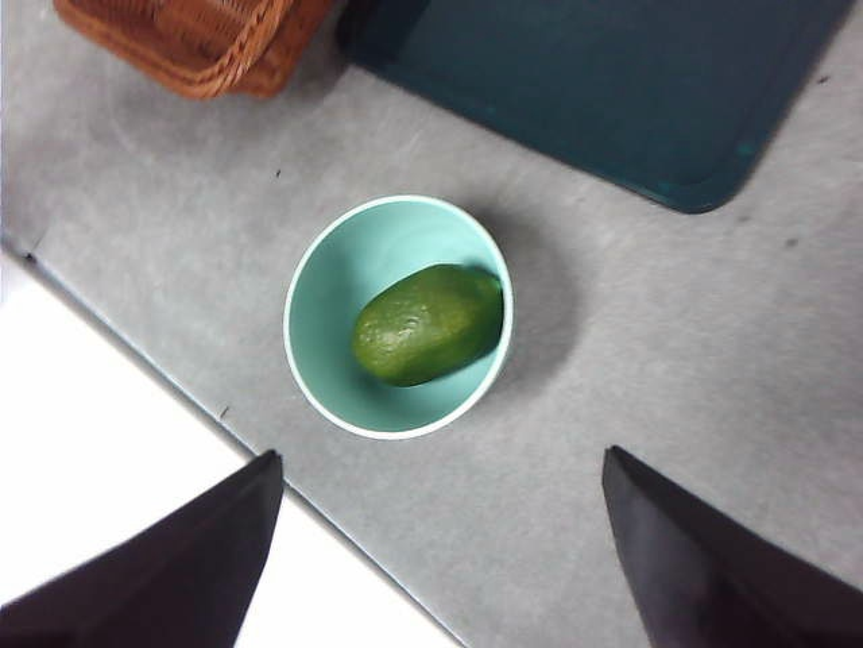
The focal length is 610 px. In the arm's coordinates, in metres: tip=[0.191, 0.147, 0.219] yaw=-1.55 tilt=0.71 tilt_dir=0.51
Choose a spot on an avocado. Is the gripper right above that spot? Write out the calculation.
Avocado: at (428, 326)
Going straight down, the gripper lands at: (589, 471)
Error right in the image ≈ -0.065 m
Error up in the image ≈ 0.067 m
Image right, in the arm's axes = (cos(yaw), sin(yaw)) = (cos(-1.55), sin(-1.55)) = (0.021, -1.000)
Image up, in the arm's axes = (-sin(yaw), cos(yaw)) = (1.000, 0.021)
Move = error right × image right + error up × image up = -0.065 × (0.021, -1.000) + 0.067 × (1.000, 0.021) = (0.066, 0.066) m
New position = tip + move = (0.191, 0.147) + (0.066, 0.066) = (0.257, 0.213) m
Length of the move = √(0.066² + 0.066²) = 0.093 m
Lined up (within 0.02 m)? 0.093 ≥ 0.02, so no
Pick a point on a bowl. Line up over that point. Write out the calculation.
Bowl: at (322, 284)
Going straight down, the gripper lands at: (589, 471)
Error right in the image ≈ -0.129 m
Error up in the image ≈ 0.097 m
Image right, in the arm's axes = (cos(yaw), sin(yaw)) = (cos(-1.55), sin(-1.55)) = (0.021, -1.000)
Image up, in the arm's axes = (-sin(yaw), cos(yaw)) = (1.000, 0.021)
Move = error right × image right + error up × image up = -0.129 × (0.021, -1.000) + 0.097 × (1.000, 0.021) = (0.094, 0.131) m
New position = tip + move = (0.191, 0.147) + (0.094, 0.131) = (0.285, 0.278) m
Length of the move = √(0.094² + 0.131²) = 0.161 m
Lined up before moving (within 0.02 m)? 0.161 ≥ 0.02, so no
